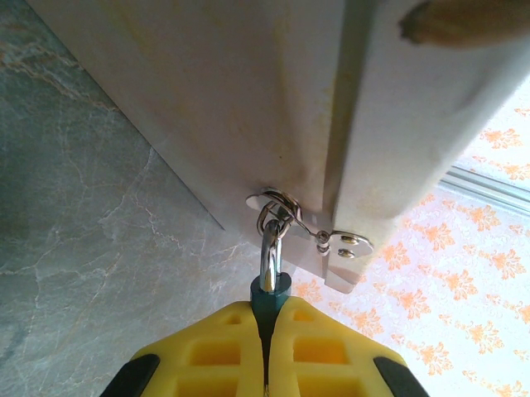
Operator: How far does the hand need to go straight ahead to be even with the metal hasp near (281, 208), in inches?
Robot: 0.6 in
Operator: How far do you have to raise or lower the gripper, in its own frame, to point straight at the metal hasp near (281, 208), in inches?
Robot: up by 1.1 in
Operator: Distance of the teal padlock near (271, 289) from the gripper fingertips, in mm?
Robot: 12 mm
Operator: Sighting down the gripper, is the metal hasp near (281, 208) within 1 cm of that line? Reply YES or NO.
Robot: NO
